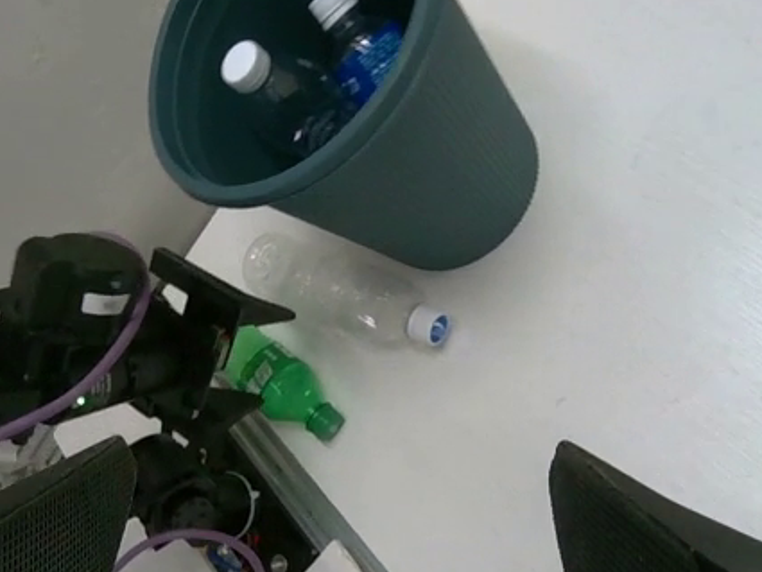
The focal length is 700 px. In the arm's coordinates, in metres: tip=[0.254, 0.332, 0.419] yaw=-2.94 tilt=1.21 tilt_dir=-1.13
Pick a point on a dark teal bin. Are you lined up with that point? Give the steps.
Dark teal bin: at (427, 180)
Spot straight below the gripper: (684, 522)
Gap right in the picture ≈ -0.109 m
Gap up in the picture ≈ 0.216 m
Picture right, in the arm's axes = (cos(yaw), sin(yaw)) = (cos(-2.94), sin(-2.94)) = (-0.980, -0.200)
Picture up, in the arm's axes = (-sin(yaw), cos(yaw)) = (0.200, -0.980)
Move = gap right × picture right + gap up × picture up = -0.109 × (-0.980, -0.200) + 0.216 × (0.200, -0.980) = (0.150, -0.190) m
New position = tip + move = (0.254, 0.332) + (0.150, -0.190) = (0.404, 0.142) m
Distance to move = √(0.150² + (-0.190)²) = 0.242 m
Lined up (within 0.02 m)? 0.242 ≥ 0.02, so no
